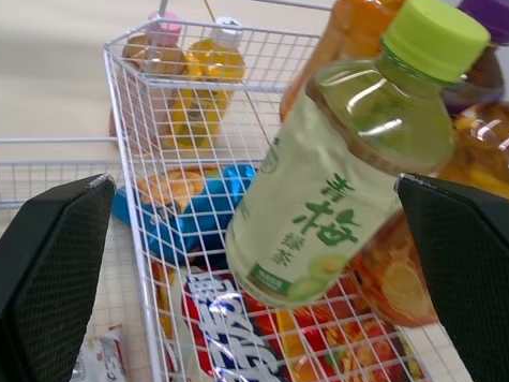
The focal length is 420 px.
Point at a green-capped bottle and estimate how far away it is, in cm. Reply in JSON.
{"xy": [369, 121], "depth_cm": 14.3}
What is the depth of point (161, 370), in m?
0.154
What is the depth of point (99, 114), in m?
0.462
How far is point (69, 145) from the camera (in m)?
0.419
